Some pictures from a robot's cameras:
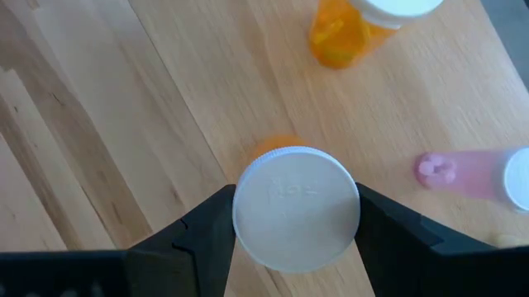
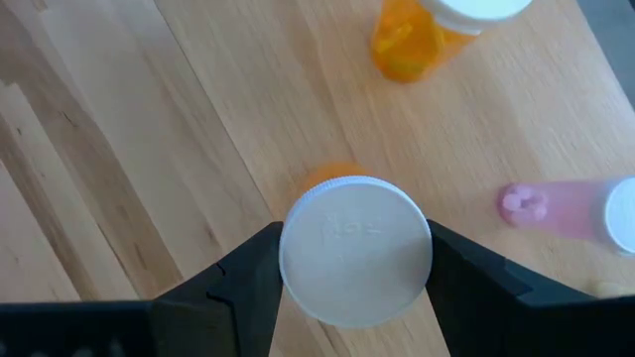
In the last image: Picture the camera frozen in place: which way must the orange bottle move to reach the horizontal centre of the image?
left

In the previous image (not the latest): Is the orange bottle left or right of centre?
right

